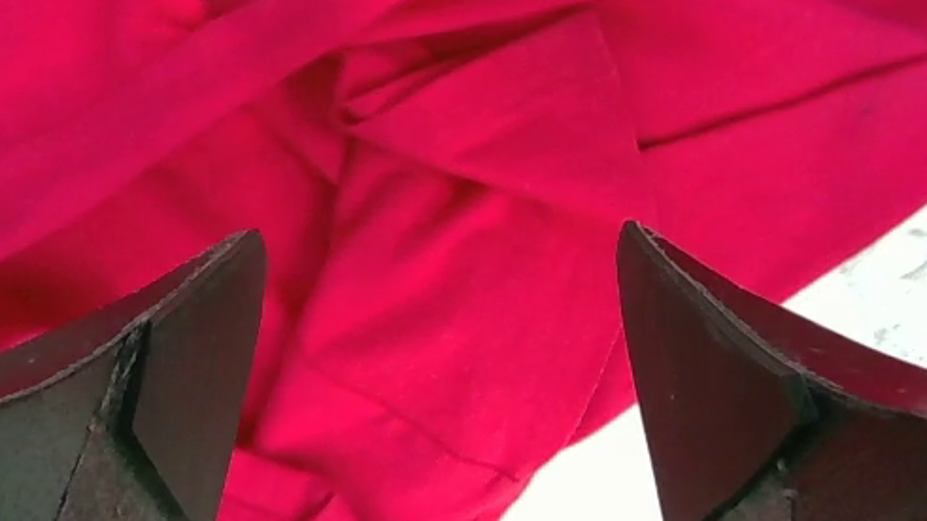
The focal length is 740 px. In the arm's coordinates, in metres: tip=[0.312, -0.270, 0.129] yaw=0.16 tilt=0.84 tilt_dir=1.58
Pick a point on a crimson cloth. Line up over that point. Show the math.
Crimson cloth: pixel (735, 19)
Spot straight below the gripper: (396, 201)
Offset right in the picture: about 0.113 m
Offset up in the picture: about 0.058 m
Picture right, in the arm's axes = (cos(yaw), sin(yaw)) = (cos(0.16), sin(0.16)) = (0.987, 0.159)
Picture up, in the arm's axes = (-sin(yaw), cos(yaw)) = (-0.159, 0.987)
Move = offset right * picture right + offset up * picture up = 0.113 * (0.987, 0.159) + 0.058 * (-0.159, 0.987) = (0.102, 0.075) m
New position = tip + move = (0.312, -0.270) + (0.102, 0.075) = (0.414, -0.195) m
Distance to move = sqrt(0.102^2 + 0.075^2) = 0.127 m
Lined up to begin with (within 0.02 m)? 0.127 >= 0.02, so no
